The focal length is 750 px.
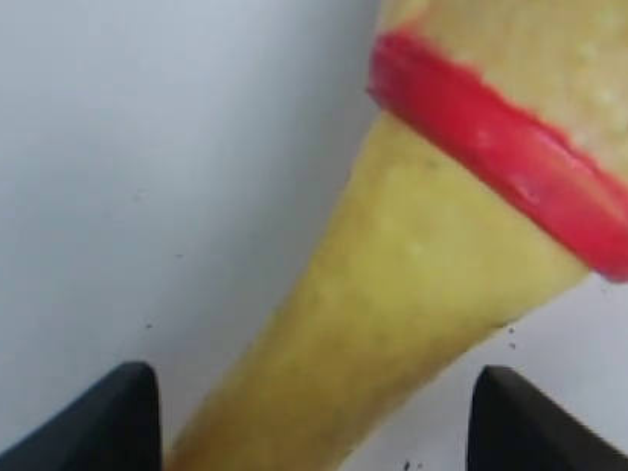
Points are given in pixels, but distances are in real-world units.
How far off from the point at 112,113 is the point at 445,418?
9.7cm

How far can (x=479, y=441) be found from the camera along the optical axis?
0.109 m

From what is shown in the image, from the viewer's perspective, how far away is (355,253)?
10.3cm

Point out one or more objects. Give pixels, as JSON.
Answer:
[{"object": "red collar band", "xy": [514, 157]}]

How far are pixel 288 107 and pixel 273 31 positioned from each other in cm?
1.6

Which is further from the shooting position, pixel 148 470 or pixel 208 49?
pixel 208 49

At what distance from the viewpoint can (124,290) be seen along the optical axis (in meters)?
0.166

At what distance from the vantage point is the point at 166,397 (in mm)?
162

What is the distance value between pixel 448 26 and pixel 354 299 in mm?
38

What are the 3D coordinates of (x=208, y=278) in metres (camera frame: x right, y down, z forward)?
(-0.023, 0.009, 0.160)

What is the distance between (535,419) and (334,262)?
0.033 meters

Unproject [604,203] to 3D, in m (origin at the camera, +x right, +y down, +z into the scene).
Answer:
(0.034, -0.004, 0.090)

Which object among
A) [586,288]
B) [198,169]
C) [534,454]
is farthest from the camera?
[198,169]

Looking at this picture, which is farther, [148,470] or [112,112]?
[112,112]

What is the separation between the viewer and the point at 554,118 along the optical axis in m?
0.089

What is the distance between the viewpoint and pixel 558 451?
8.8cm

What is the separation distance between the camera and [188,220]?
16.2 cm

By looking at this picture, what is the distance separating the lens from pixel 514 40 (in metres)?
0.091
